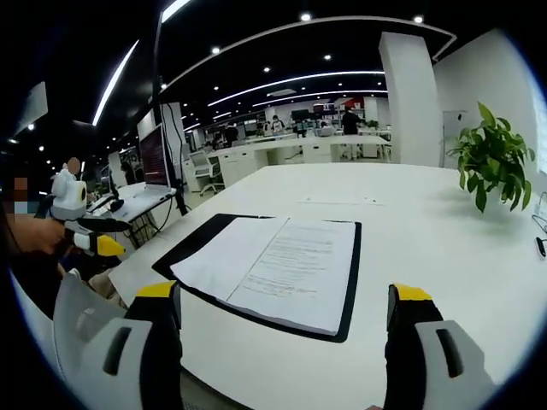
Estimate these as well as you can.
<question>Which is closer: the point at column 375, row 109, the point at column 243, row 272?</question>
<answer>the point at column 243, row 272</answer>
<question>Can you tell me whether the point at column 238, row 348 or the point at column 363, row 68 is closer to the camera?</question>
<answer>the point at column 238, row 348</answer>
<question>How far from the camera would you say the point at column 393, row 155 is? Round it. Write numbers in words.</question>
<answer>two hundred forty-six centimetres</answer>
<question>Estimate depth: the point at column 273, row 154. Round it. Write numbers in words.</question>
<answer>three hundred twenty-nine centimetres</answer>
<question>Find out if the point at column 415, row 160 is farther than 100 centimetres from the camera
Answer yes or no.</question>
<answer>yes</answer>
